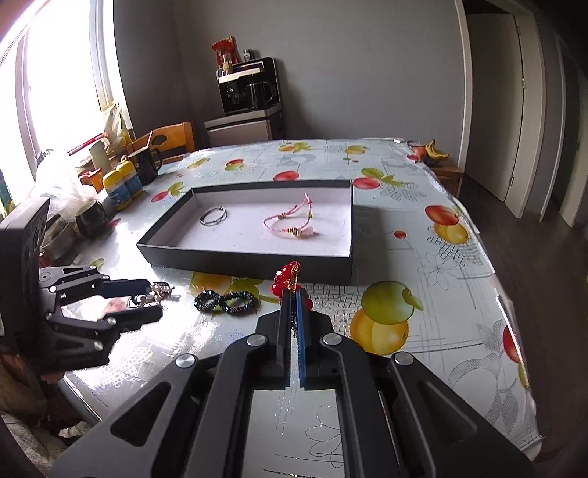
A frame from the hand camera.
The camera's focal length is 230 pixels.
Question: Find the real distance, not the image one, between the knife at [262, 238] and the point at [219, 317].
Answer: I don't see any knife in this image.

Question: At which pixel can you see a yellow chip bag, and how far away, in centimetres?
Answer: I can't spot any yellow chip bag.

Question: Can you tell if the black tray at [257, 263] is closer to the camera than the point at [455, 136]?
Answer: yes

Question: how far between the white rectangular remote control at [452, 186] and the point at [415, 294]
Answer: I don't see the white rectangular remote control anywhere in the frame.

